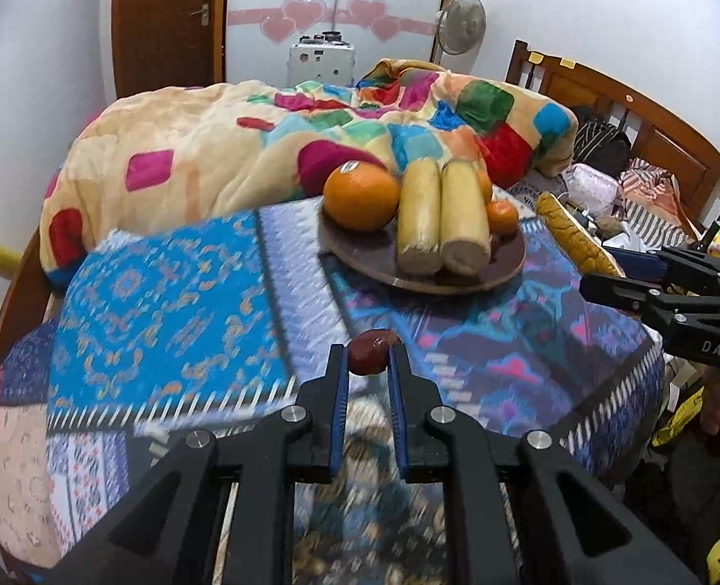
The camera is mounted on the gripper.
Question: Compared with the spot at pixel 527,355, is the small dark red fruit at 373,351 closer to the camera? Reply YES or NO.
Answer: YES

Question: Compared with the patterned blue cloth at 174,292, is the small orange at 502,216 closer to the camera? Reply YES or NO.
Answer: NO

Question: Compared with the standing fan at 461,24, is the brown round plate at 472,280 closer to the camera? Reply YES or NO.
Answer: YES

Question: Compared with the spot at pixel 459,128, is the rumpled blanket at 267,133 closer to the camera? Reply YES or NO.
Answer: YES

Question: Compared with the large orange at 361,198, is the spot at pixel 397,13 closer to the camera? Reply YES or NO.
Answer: NO

